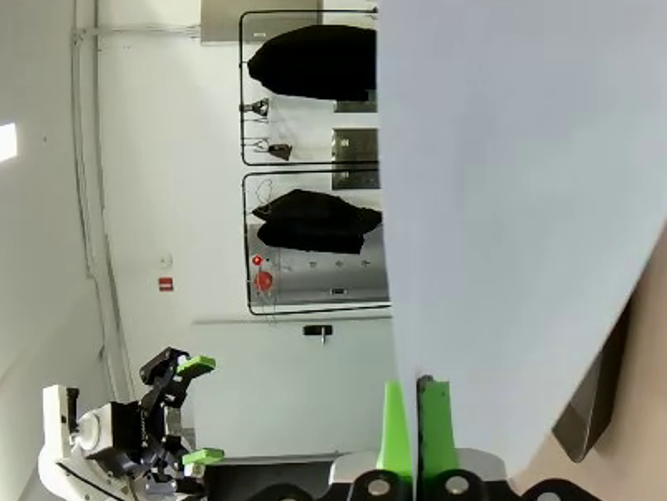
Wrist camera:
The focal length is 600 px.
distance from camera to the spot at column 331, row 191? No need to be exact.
420 centimeters.
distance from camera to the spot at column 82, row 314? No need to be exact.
385 centimeters.
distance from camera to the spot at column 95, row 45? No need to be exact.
378 centimeters.
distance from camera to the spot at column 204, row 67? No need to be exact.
389 centimeters.
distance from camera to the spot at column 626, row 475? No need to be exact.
41 centimeters.
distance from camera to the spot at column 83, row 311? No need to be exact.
388 centimeters.
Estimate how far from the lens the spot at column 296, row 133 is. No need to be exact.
406 centimeters.
